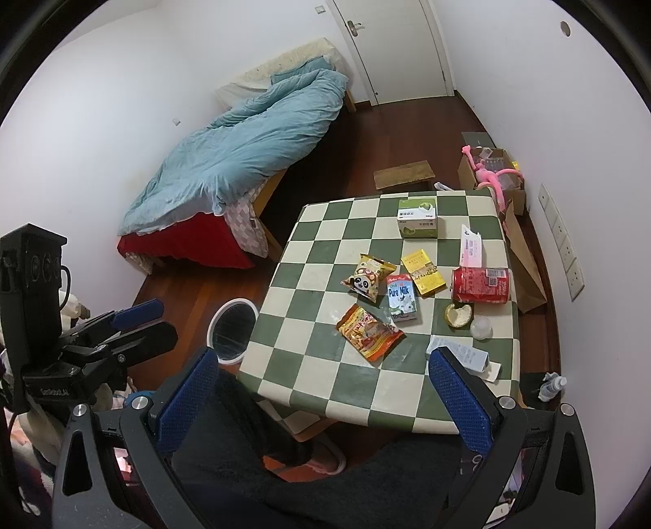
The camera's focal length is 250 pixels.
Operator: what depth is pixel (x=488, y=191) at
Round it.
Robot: Somewhere near 0.53m.
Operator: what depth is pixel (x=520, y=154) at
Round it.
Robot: Somewhere near 0.76m.
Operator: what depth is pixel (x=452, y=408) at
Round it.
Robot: Somewhere near 0.08m.
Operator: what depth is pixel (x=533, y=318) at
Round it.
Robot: Somewhere near 0.67m.
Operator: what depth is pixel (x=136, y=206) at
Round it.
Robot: Somewhere near 1.51m.
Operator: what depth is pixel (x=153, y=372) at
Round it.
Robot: Somewhere near 1.24m.
